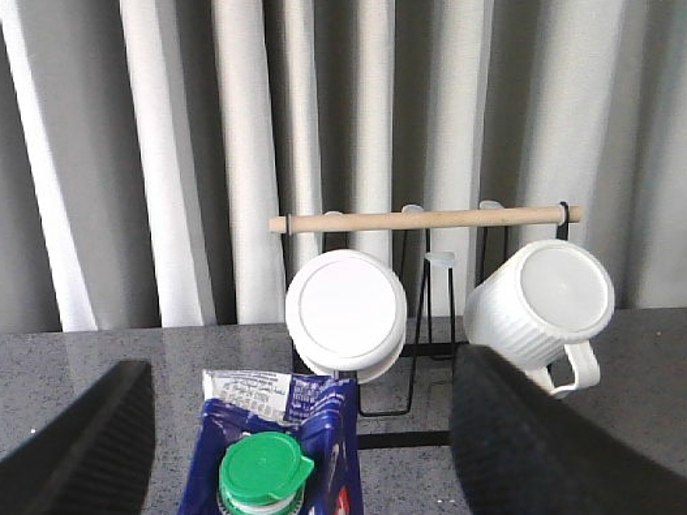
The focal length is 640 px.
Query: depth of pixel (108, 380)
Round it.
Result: 10 centimetres.
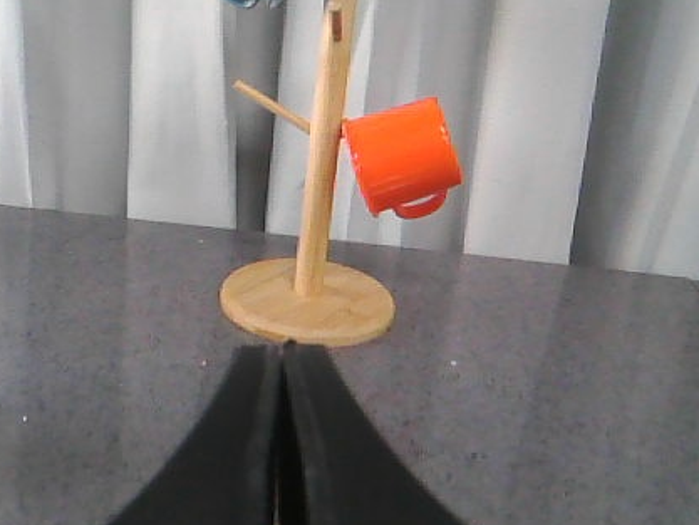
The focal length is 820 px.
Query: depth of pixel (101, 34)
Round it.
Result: 71 centimetres.
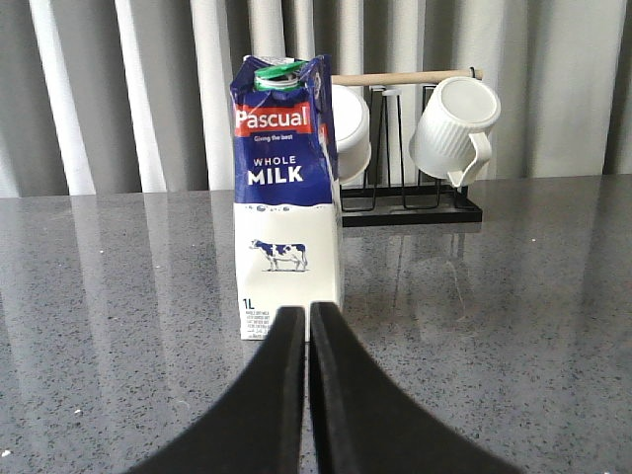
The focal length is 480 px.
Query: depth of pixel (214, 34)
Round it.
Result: 69 centimetres.
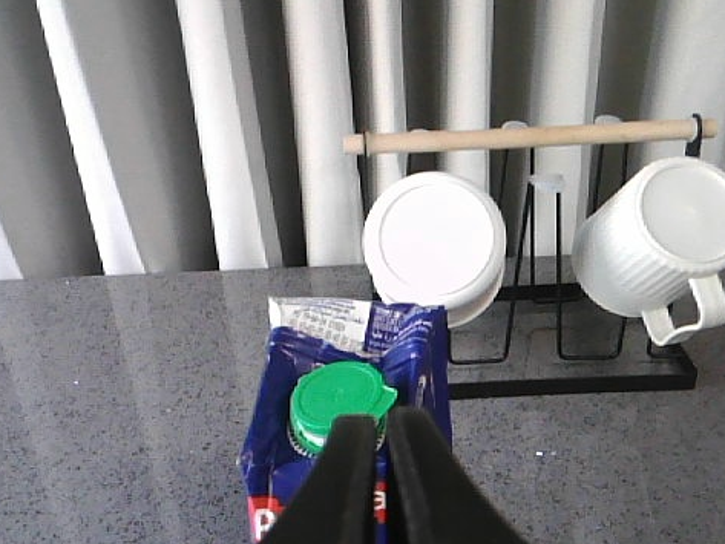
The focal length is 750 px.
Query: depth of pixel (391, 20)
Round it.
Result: 57 centimetres.
